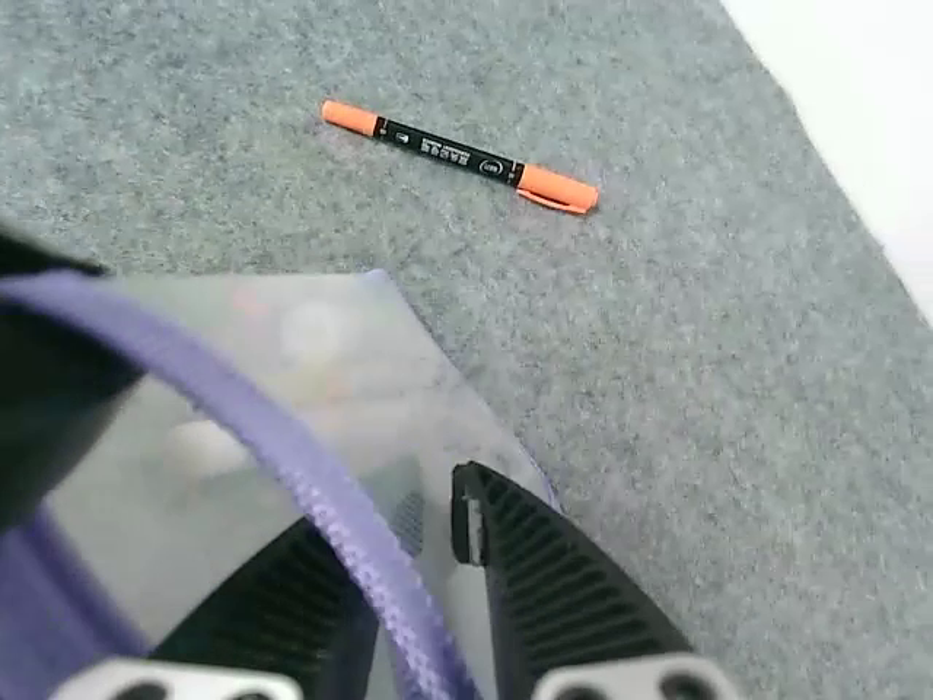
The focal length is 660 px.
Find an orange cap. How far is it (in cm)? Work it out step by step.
Position in the image: (543, 185)
Edge pixels: (520, 178), (594, 205)
Apparent size = √((594 − 520)² + (205 − 178)²) = 79 px
Physical size ≈ 4.0 cm
Depth = focal length × physical size / apparent size = 660 × 4.0 / 79 = 33.4 cm
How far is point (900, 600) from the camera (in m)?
0.32
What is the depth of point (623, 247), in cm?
34.0
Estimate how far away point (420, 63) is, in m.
0.34
